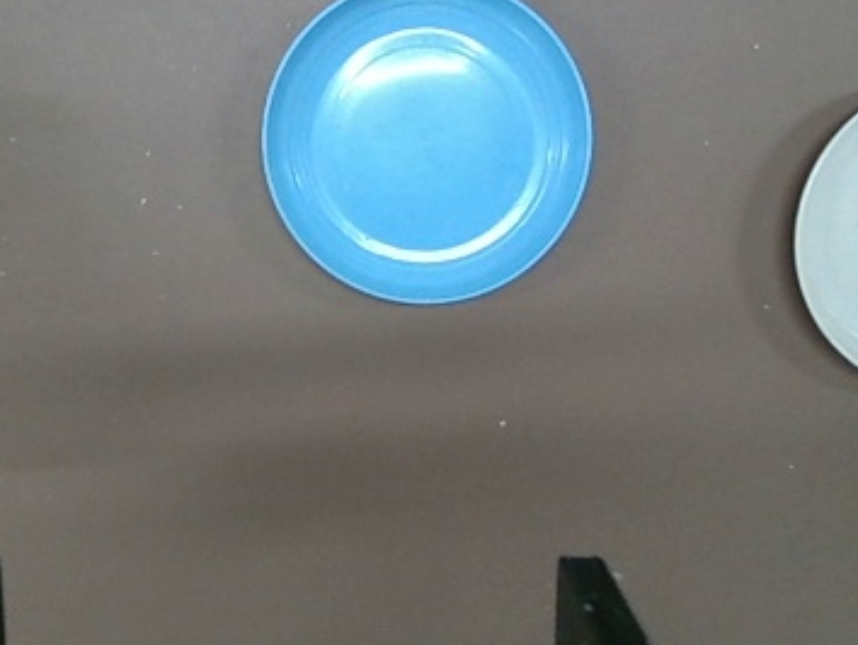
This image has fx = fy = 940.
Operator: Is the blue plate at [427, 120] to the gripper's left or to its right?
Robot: Right
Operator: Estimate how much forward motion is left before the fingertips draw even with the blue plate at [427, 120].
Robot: Approximately 0.427 m
